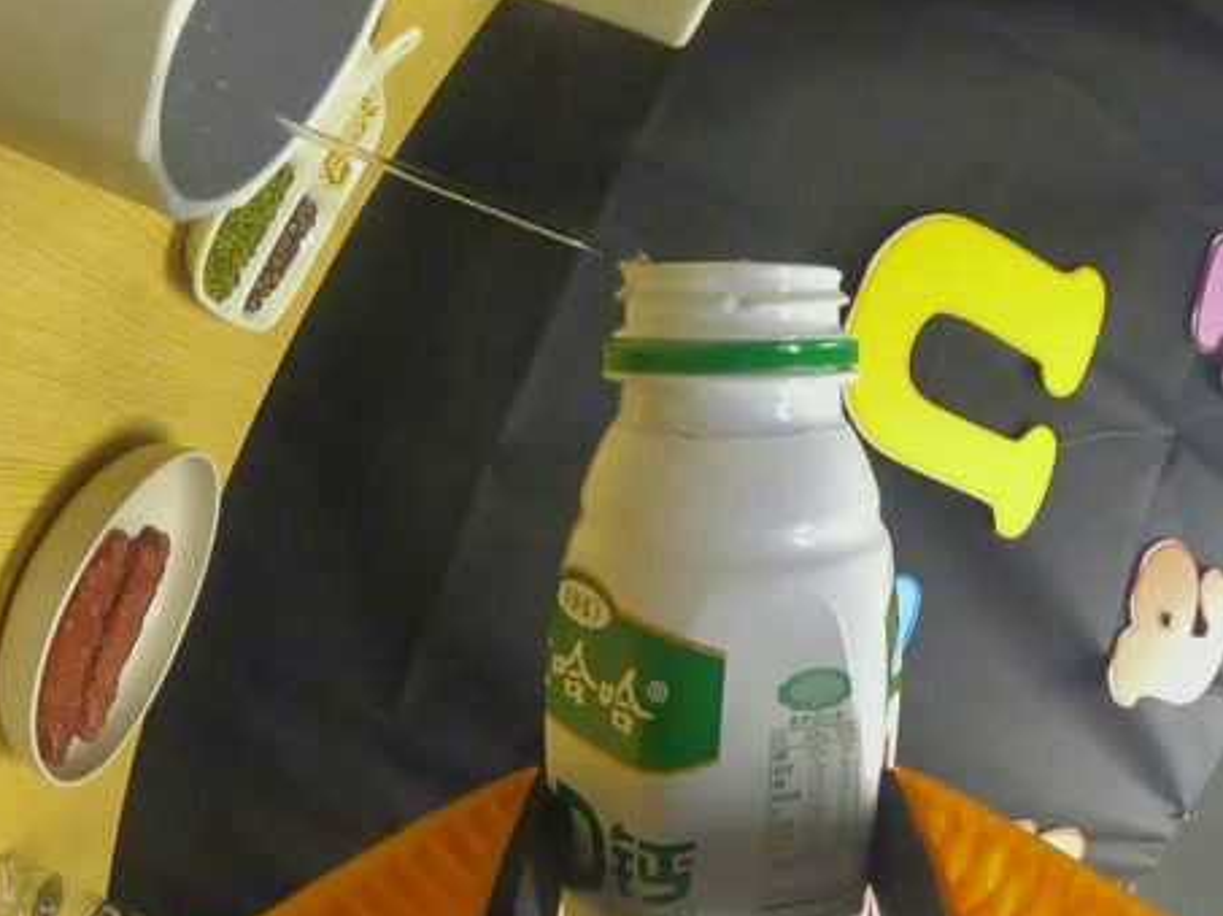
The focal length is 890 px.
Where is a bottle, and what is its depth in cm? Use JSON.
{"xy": [724, 612], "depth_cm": 10.8}
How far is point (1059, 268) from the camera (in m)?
1.015
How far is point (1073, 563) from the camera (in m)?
1.040
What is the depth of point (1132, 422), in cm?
106.9
